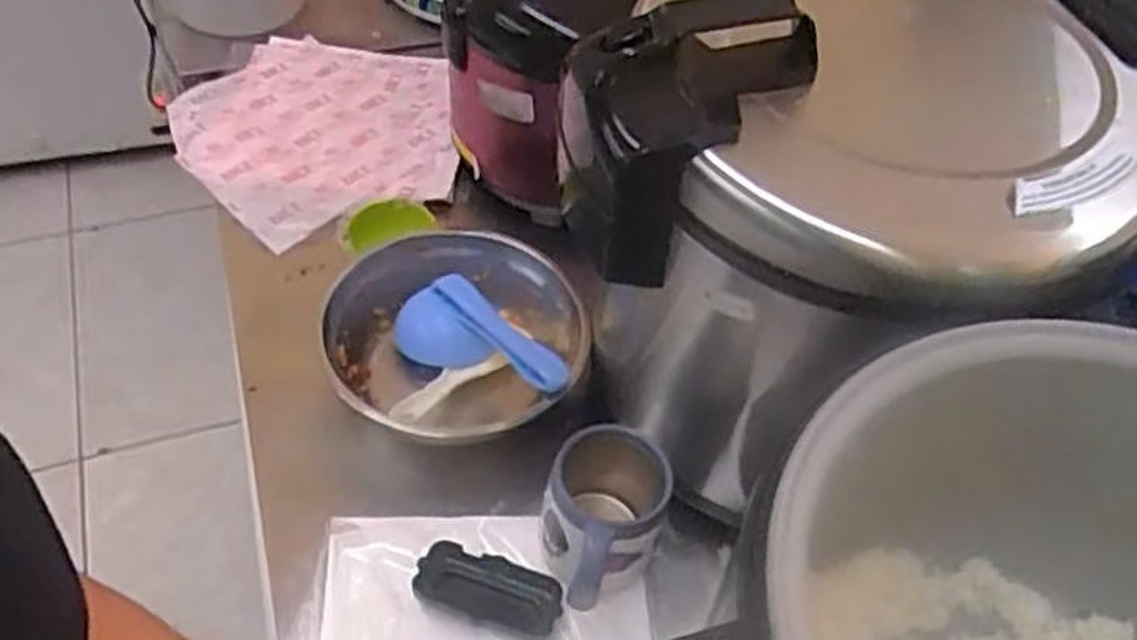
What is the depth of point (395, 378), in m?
0.82
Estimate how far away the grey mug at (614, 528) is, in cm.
72.4
